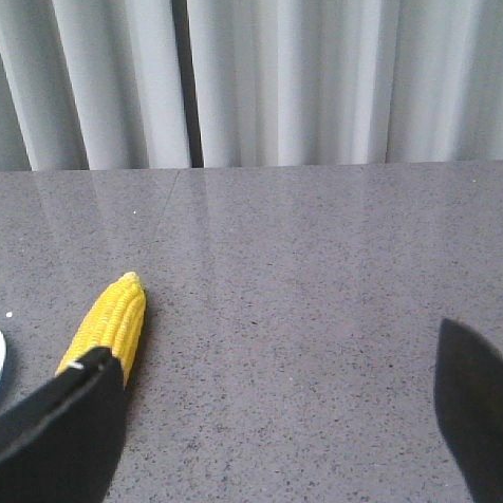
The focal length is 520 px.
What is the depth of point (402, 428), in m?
0.374
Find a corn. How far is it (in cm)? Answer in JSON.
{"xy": [112, 325], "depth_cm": 40.6}
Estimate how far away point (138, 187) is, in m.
0.729
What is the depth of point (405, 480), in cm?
34.0
